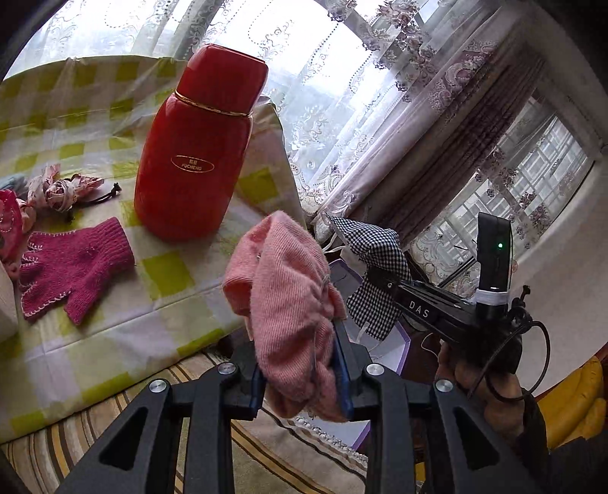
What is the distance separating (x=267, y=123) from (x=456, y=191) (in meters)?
1.51

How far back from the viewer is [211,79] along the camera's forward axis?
15.5 cm

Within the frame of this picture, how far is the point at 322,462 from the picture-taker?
0.14 m

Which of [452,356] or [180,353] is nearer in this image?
[452,356]

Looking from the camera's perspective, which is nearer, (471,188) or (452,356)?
(452,356)

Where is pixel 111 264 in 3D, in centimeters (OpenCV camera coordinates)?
(-19.1, 0.2, 18.3)

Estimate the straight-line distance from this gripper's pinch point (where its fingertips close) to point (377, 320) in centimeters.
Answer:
14.3

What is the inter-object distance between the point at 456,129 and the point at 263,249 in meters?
1.79

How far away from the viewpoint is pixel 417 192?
1494mm

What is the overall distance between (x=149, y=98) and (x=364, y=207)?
1.10 metres

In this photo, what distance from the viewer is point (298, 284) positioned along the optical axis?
9.1cm

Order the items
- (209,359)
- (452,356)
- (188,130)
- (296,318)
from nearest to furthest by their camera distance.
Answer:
(296,318) < (452,356) < (188,130) < (209,359)

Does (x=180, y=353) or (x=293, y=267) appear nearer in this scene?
(x=293, y=267)

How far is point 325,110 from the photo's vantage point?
0.79m

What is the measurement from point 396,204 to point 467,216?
631mm

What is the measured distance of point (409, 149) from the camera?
94.4 cm

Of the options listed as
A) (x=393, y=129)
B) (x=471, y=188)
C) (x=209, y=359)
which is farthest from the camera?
(x=471, y=188)

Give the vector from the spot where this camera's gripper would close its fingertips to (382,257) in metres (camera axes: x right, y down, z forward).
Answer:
(0.085, -0.039, 0.099)

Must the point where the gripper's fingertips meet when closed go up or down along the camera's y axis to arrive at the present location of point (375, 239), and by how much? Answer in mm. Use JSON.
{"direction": "up", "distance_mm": 59}

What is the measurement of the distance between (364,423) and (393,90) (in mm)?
1258

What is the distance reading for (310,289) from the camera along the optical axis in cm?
9.4

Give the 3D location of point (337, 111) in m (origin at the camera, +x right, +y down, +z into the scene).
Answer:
(0.156, -0.627, 0.818)

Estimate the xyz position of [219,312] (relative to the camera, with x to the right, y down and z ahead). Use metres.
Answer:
(-0.089, 0.056, 0.244)

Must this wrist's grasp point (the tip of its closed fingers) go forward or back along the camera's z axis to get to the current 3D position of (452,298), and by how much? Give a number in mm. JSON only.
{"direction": "forward", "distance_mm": 42}

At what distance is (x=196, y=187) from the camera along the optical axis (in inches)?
8.64

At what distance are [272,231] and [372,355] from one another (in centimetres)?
48.3

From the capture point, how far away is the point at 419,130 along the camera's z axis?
2.825 ft
